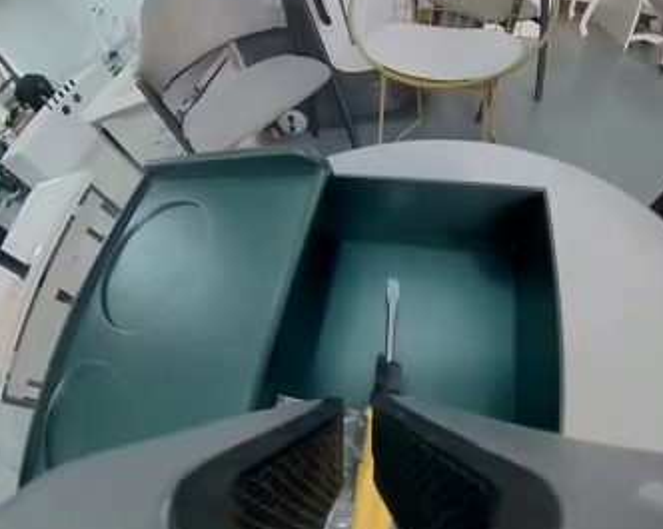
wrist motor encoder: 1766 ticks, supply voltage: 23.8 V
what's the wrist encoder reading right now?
The wrist motor encoder reads 1766 ticks.
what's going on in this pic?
A gripper with black textured fingers is at a screwdriver over an open dark green box on a white table, with chairs in the background.
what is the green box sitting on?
on the white table
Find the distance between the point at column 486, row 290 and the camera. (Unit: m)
0.167 metres.
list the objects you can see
A dark green box with its lid open, a screwdriver with a yellow and black handle, a round white table, some chairs and the gripper's black fingers.
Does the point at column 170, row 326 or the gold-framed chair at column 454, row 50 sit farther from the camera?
The gold-framed chair.
